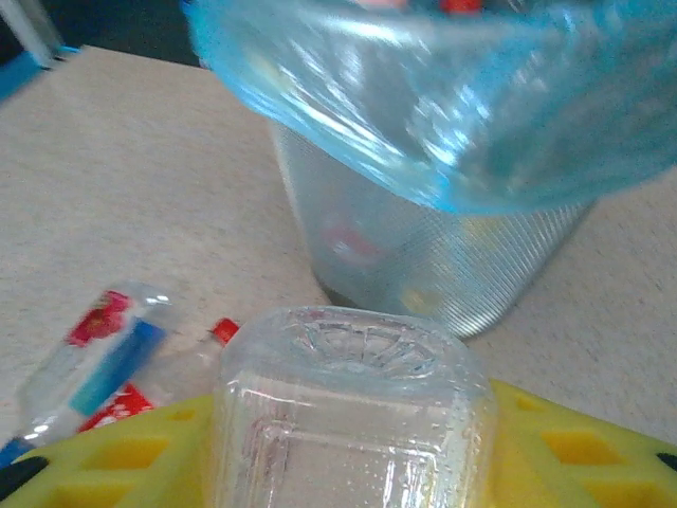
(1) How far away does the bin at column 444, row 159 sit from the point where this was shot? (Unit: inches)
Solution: Roughly 5.6 inches.
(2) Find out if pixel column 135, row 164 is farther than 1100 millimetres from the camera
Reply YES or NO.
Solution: NO
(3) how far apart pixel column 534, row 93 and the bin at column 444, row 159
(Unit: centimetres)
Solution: That's roughly 3.3 centimetres.
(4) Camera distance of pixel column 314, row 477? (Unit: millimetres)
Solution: 73 millimetres, roughly.
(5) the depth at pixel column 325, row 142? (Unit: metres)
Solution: It's about 0.167 metres away.
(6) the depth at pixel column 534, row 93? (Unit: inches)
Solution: The camera is 4.7 inches from pixel column 534, row 93.
